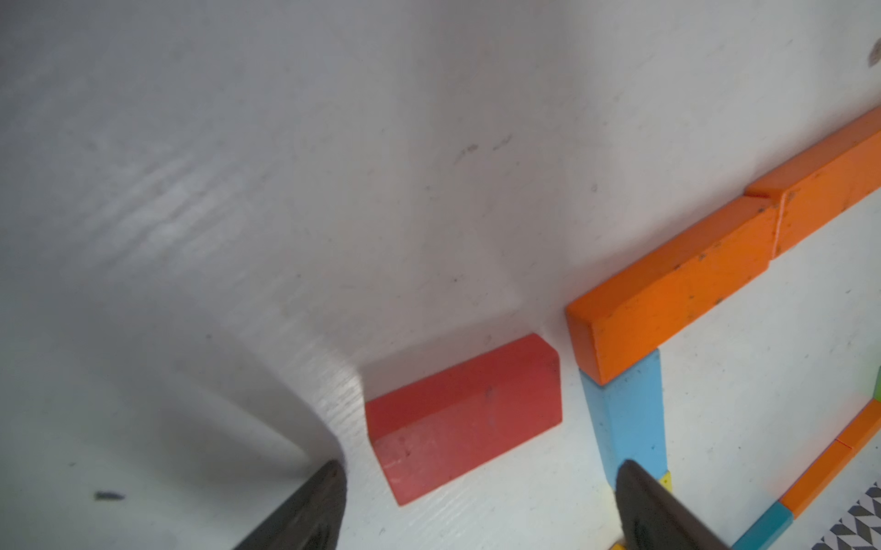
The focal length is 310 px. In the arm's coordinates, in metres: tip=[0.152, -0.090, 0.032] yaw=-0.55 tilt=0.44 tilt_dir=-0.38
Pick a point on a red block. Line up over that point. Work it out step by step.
Red block: pixel (463, 415)
Where the gripper would land: (462, 457)
Error right in the picture ≈ 0.001 m
Error up in the picture ≈ 0.016 m
Picture right, in the arm's axes = (cos(yaw), sin(yaw)) = (cos(-0.55), sin(-0.55)) = (0.853, -0.523)
Picture up, in the arm's axes = (-sin(yaw), cos(yaw)) = (0.523, 0.853)
Move = error right * picture right + error up * picture up = 0.001 * (0.853, -0.523) + 0.016 * (0.523, 0.853) = (0.009, 0.013) m
Target = tip + move = (0.152, -0.090) + (0.009, 0.013) = (0.161, -0.077) m
Length of the move = sqrt(0.009^2 + 0.013^2) = 0.016 m
Already lined up (within 0.02 m)? 0.016 < 0.02, so yes
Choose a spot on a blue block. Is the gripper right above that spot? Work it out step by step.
Blue block: pixel (625, 404)
Where the gripper would land: (462, 457)
Error right in the picture ≈ 0.070 m
Error up in the picture ≈ -0.004 m
Picture right, in the arm's axes = (cos(yaw), sin(yaw)) = (cos(-0.55), sin(-0.55)) = (0.853, -0.523)
Picture up, in the arm's axes = (-sin(yaw), cos(yaw)) = (0.523, 0.853)
Move = error right * picture right + error up * picture up = 0.070 * (0.853, -0.523) + (-0.004) * (0.523, 0.853) = (0.058, -0.040) m
Target = tip + move = (0.152, -0.090) + (0.058, -0.040) = (0.210, -0.130) m
Length of the move = sqrt(0.058^2 + (-0.040)^2) = 0.070 m
Lined up (within 0.02 m)? 0.070 >= 0.02, so no
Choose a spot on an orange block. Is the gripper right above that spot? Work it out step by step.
Orange block: pixel (622, 319)
Where the gripper would land: (462, 457)
Error right in the picture ≈ 0.058 m
Error up in the picture ≈ 0.035 m
Picture right, in the arm's axes = (cos(yaw), sin(yaw)) = (cos(-0.55), sin(-0.55)) = (0.853, -0.523)
Picture up, in the arm's axes = (-sin(yaw), cos(yaw)) = (0.523, 0.853)
Move = error right * picture right + error up * picture up = 0.058 * (0.853, -0.523) + 0.035 * (0.523, 0.853) = (0.068, 0.000) m
Target = tip + move = (0.152, -0.090) + (0.068, 0.000) = (0.220, -0.090) m
Length of the move = sqrt(0.068^2 + 0.000^2) = 0.068 m
Lined up (within 0.02 m)? 0.068 >= 0.02, so no
